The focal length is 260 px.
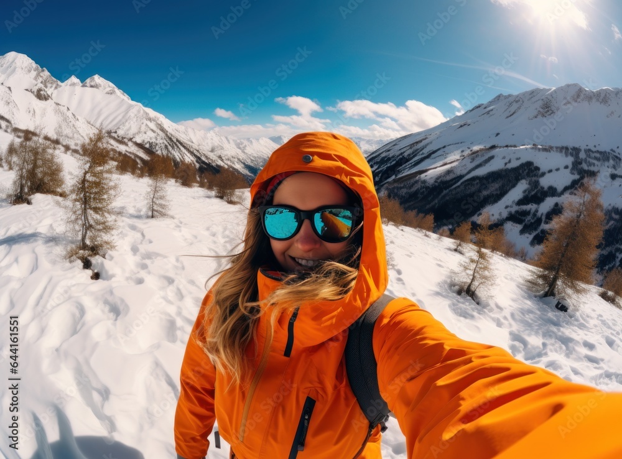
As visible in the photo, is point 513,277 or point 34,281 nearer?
point 34,281

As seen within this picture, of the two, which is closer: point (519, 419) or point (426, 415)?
point (519, 419)

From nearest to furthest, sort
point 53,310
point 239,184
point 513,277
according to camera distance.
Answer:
point 53,310
point 513,277
point 239,184

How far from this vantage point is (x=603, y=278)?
5744cm

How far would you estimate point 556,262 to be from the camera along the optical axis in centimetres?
1461

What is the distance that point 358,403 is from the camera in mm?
1339

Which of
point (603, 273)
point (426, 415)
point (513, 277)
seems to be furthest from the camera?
point (603, 273)

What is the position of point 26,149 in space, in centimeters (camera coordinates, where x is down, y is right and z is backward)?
(-392, -1395, -1268)

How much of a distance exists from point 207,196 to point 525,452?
2335 centimetres

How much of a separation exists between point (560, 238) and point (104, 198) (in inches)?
838

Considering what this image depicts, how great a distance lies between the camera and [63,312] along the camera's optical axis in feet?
13.7

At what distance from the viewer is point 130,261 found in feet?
21.7

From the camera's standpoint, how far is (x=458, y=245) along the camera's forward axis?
21719mm

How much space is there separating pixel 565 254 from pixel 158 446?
19755mm

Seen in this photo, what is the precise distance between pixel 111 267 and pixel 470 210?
90.6 m

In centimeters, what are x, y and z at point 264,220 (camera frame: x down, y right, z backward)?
(-6, -30, -167)

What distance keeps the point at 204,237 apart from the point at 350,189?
9397 millimetres

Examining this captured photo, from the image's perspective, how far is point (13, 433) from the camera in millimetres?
2334

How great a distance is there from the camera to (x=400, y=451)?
3.43 meters

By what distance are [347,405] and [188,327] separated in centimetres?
415

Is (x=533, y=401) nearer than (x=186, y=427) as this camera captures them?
Yes

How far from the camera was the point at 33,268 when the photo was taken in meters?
5.48

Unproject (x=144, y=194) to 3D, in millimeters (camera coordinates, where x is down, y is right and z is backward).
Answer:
(-2265, -10916, -16969)
